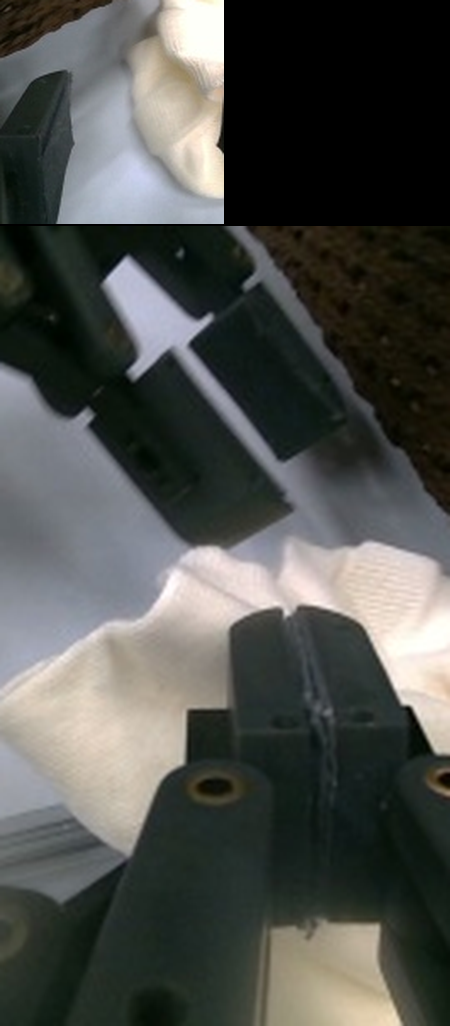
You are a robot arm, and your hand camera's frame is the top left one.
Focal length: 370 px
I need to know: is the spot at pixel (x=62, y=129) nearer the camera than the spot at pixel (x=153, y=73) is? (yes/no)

Yes.

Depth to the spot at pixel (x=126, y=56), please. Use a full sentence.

In this image, the depth of the spot at pixel (x=126, y=56) is roughly 0.146 m.

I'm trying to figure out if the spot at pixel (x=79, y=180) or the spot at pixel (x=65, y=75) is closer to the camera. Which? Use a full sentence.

The spot at pixel (x=79, y=180) and the spot at pixel (x=65, y=75) differ in depth, and the closer of them is the spot at pixel (x=65, y=75).

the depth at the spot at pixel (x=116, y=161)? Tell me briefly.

The spot at pixel (x=116, y=161) sits 0.133 m from the camera.

